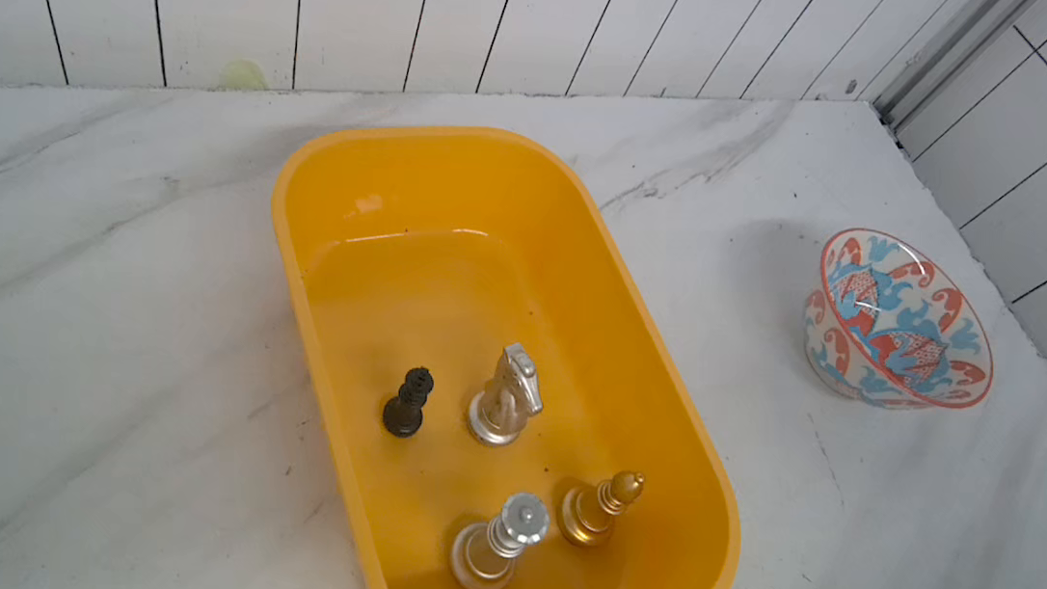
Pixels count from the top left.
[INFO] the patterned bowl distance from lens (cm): 36.3
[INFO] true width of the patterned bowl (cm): 12.2
